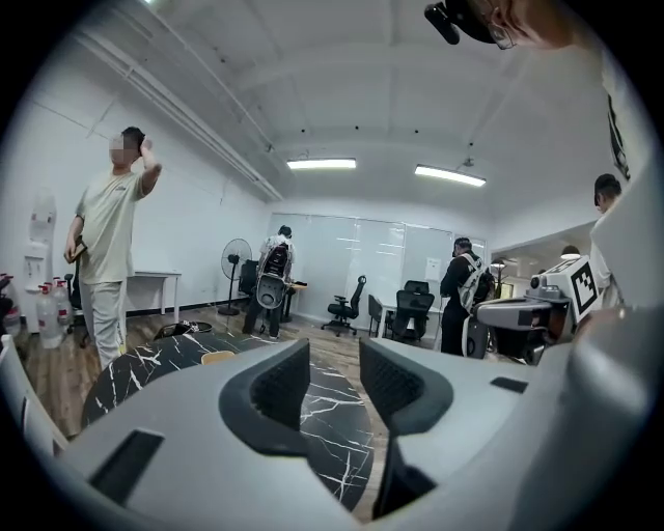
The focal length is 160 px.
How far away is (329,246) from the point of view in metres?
3.396

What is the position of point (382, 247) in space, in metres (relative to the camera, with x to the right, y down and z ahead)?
(1.062, -0.377, 3.204)

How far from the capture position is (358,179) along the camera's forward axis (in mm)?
3424

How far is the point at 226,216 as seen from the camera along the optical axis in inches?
106.29

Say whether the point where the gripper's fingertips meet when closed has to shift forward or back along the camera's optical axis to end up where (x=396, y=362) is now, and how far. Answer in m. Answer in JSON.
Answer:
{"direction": "back", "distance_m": 0.042}

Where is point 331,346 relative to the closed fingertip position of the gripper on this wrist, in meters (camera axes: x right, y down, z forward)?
(-0.016, 1.139, 2.010)

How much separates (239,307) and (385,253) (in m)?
3.250

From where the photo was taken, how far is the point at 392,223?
3.209 metres

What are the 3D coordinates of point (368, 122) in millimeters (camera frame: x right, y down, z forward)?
(645, -2503, 2144)

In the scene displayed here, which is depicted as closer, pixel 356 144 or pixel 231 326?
pixel 231 326

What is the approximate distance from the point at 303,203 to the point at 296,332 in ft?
9.417

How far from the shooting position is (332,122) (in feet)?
7.451

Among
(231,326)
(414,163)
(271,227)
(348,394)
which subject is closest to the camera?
(348,394)

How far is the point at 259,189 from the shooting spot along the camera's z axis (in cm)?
344.6

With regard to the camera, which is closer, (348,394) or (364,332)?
(348,394)

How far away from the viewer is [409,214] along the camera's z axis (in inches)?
124.50

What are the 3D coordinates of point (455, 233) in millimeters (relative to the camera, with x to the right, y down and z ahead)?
(2764, -700, 2924)

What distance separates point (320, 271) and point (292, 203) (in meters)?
1.841

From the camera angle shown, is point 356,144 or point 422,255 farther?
point 422,255

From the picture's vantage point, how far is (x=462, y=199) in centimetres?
294.2

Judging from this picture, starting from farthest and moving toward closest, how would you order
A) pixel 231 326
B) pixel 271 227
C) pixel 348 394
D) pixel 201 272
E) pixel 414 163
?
1. pixel 271 227
2. pixel 414 163
3. pixel 201 272
4. pixel 231 326
5. pixel 348 394

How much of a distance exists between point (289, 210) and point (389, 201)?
7.761ft

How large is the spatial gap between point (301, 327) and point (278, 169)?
138.24 inches

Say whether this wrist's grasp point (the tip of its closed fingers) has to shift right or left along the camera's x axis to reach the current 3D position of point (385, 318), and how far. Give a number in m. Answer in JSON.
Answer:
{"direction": "right", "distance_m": 0.837}

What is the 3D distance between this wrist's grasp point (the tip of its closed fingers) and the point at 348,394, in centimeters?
47.8

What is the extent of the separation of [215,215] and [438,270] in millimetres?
4568

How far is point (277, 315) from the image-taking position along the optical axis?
2146mm
